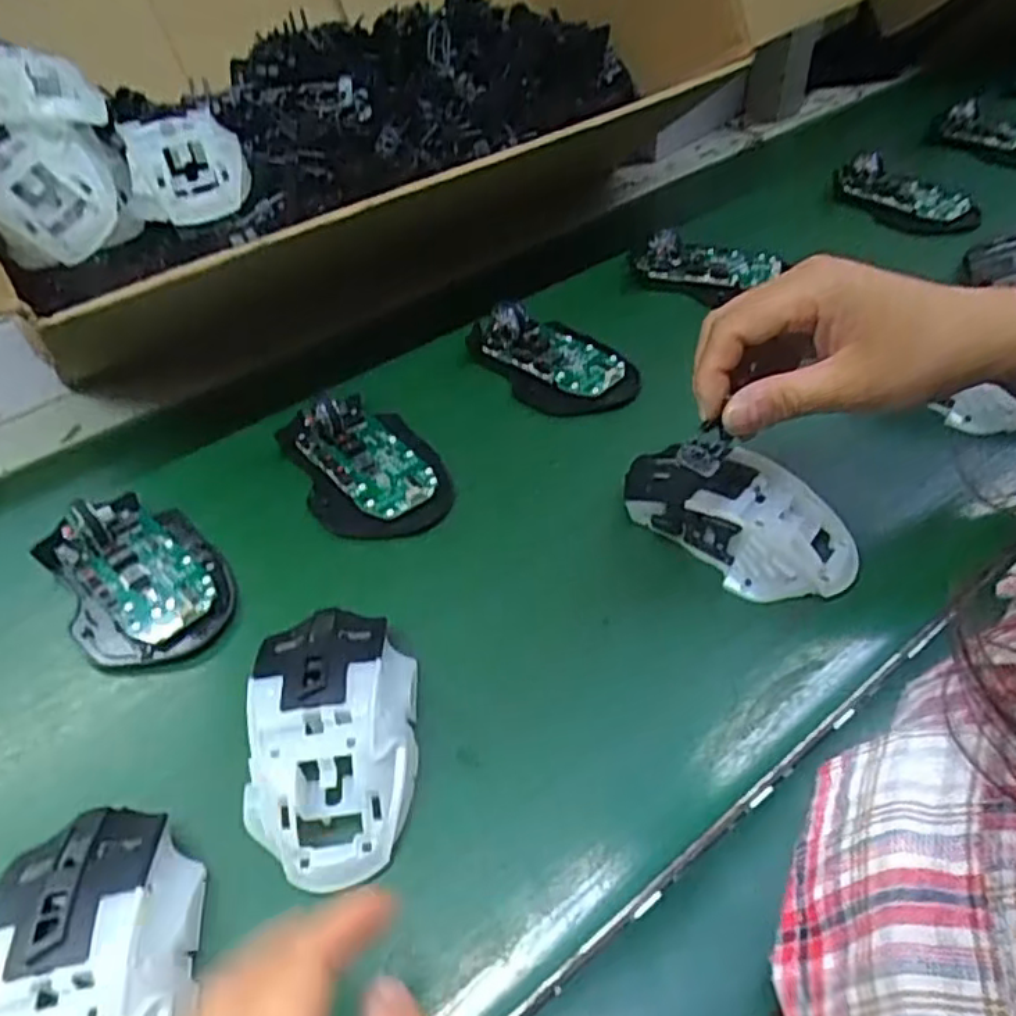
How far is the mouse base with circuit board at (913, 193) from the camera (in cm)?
63.9
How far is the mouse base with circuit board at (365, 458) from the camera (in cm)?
43.4
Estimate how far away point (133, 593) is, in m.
0.372
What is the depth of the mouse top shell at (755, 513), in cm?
38.3
